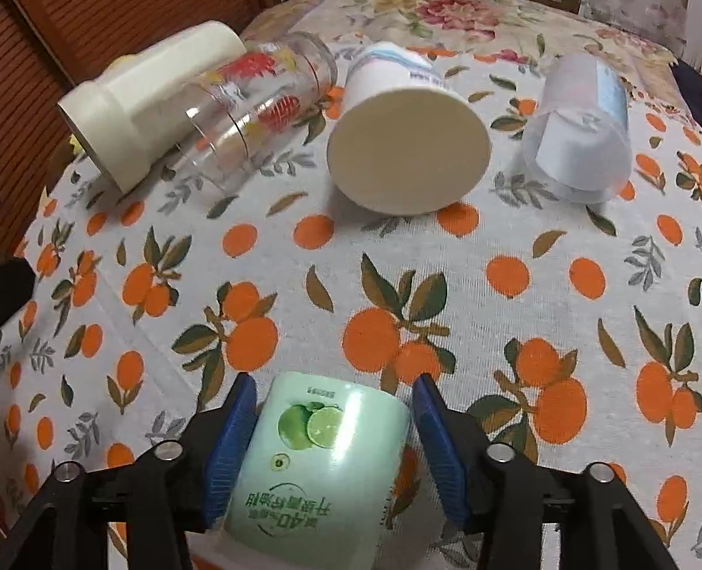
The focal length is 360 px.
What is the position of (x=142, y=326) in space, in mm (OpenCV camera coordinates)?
(-114, 22, 174)

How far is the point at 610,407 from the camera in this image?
0.118 m

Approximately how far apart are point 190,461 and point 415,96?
0.139 m

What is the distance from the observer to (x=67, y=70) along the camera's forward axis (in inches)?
19.86

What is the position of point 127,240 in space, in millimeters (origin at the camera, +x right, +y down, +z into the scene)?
(-149, -31, 207)

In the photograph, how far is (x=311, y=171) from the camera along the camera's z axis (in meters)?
0.202

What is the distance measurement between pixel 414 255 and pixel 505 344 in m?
0.058

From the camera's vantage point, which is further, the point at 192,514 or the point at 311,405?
the point at 311,405

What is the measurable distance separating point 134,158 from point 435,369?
218 millimetres

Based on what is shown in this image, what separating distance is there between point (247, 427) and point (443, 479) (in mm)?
58

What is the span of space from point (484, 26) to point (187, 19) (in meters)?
0.848

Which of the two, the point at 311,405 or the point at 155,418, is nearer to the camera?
the point at 311,405

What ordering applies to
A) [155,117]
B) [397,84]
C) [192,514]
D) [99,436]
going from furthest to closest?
[155,117] > [99,436] > [397,84] > [192,514]

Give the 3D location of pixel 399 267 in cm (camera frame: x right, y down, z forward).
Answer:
(2.2, -0.8, 16.4)

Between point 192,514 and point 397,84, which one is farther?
point 397,84

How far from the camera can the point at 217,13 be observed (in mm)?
840

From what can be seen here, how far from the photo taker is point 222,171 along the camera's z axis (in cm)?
19.2

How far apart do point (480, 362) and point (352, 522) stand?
0.277 ft

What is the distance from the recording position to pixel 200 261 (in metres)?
0.186

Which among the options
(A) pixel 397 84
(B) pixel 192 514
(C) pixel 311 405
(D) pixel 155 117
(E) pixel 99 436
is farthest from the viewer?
(D) pixel 155 117

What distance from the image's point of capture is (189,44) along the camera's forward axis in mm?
197

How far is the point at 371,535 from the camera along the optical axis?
8.3 cm

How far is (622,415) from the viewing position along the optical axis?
0.378 ft
